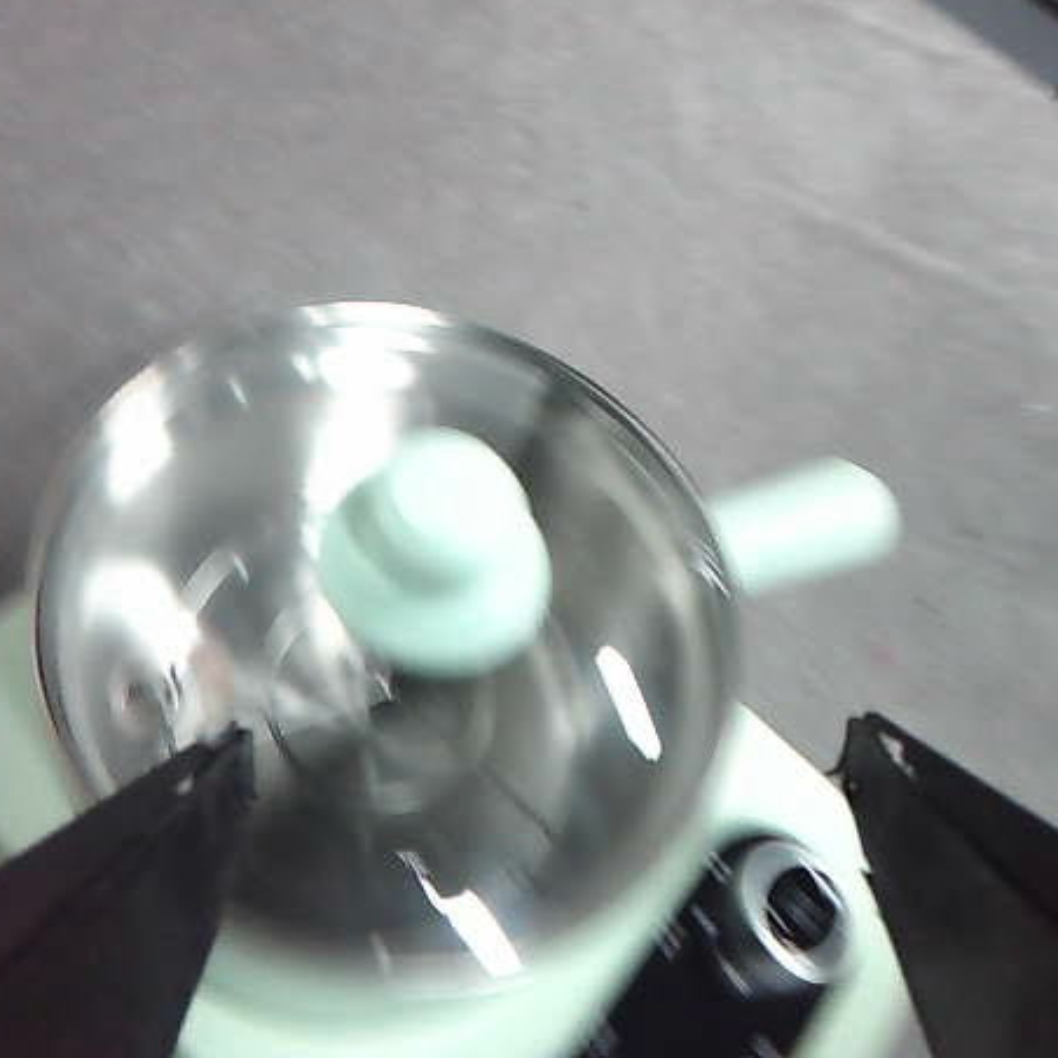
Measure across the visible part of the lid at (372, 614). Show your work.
Physical size ~ 16.3 cm
Endpoints: (124, 386), (646, 866)
Size in the image = sqrt((646 - 124)**2 + (866 - 386)**2) = 709 px
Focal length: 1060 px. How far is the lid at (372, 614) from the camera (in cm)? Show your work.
Distance = focal length * physical size / size in the image = 1060 * 16.3 / 709 = 24.4 cm
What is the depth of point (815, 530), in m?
0.322
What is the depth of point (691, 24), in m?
0.651
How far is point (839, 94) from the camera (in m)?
0.656
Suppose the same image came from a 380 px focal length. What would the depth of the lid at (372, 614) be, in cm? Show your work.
Distance = focal length * physical size / size in the image = 380 * 16.3 / 709 = 8.7 cm
